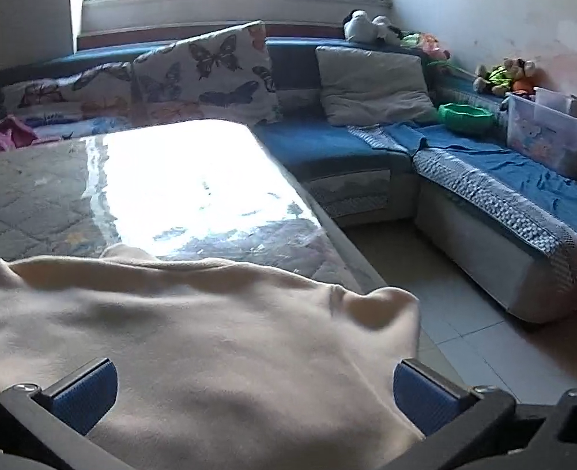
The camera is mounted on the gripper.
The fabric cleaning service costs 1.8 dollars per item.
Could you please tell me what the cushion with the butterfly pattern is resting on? The butterfly-patterned cushion is resting on the sofa.
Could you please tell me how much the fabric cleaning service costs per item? 1.8 dollars
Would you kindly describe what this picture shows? A robot gripper's view shows a beige cloth at the edge of a shiny table, with a blue sofa holding cushions, toys and a few containers in the background.
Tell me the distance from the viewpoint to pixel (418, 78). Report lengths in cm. 207
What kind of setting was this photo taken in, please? It appears to be a living room in a home.
